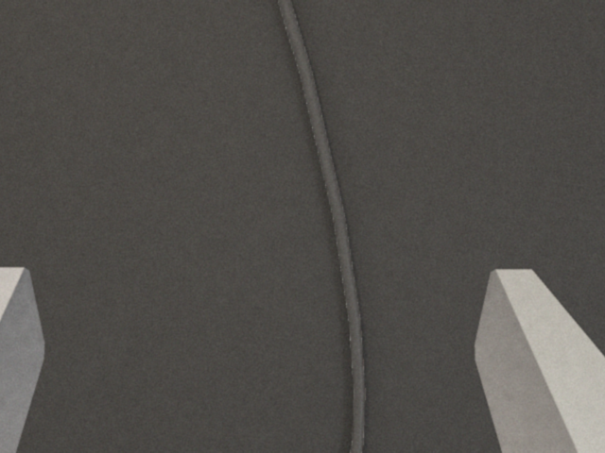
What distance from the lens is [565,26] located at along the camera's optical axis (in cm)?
27.9

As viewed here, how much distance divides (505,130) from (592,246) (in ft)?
0.184

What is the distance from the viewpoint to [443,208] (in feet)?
0.955

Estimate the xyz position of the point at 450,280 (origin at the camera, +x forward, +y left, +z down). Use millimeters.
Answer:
(297, -56, 21)

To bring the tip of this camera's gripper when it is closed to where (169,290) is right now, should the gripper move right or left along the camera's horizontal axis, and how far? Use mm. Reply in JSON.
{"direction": "left", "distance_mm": 45}

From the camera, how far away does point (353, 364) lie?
0.981 ft

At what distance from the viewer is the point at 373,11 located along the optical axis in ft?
0.905

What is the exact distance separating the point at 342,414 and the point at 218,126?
0.405 feet

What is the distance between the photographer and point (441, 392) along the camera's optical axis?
1.005 feet

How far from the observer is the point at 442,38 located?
10.96 inches

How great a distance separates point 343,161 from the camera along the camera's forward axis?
11.27 inches

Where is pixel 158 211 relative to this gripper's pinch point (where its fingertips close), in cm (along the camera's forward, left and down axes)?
(17.8, 4.8, -1.7)

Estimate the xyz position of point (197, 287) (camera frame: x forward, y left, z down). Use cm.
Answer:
(29.5, 4.0, 2.3)

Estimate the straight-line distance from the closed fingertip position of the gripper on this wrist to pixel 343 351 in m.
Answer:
0.197

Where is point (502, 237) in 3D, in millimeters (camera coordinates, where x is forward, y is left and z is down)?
(294, -75, 4)

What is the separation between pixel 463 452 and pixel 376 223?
101 mm

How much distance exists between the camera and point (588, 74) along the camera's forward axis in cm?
28.3

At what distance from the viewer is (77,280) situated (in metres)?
0.293

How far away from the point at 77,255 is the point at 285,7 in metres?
0.120

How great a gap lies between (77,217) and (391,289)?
0.401 ft

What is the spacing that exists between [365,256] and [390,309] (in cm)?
2.3
